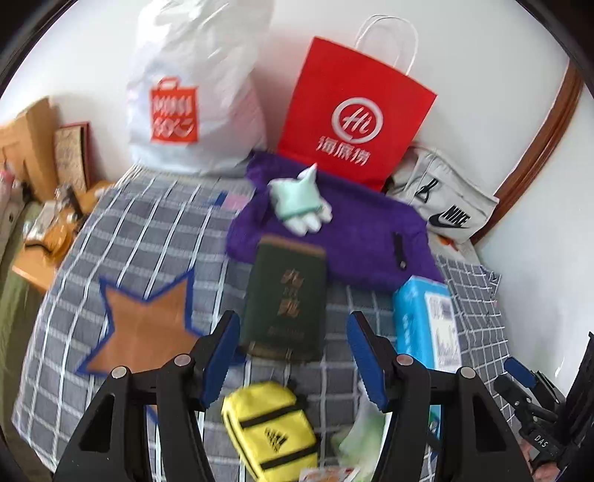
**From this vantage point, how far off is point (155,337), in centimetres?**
20 centimetres

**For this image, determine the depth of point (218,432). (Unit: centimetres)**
17 centimetres

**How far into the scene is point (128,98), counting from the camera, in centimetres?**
23 centimetres

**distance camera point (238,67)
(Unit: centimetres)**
20 centimetres

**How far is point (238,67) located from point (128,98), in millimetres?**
201 millimetres

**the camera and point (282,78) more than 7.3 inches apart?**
yes

